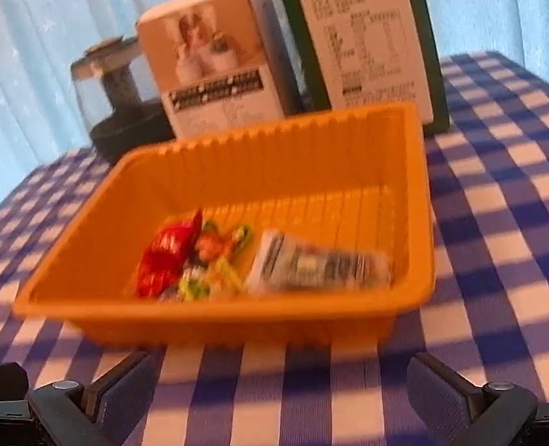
1. Distance from camera to point (421,185): does it exceed 60 cm? Return a boolean.
false
2. How far off is point (479,43) from point (165,57) (cm)? Roughly is fine.
45
3. Okay, point (349,435) versus point (479,43): which one's closer to the camera?
point (349,435)
4. Measure point (252,406) to point (259,443), straight line. [cm] Roughly is fine.
3
5. Which is farther away in this picture, point (165,57) or point (259,443)?
point (165,57)
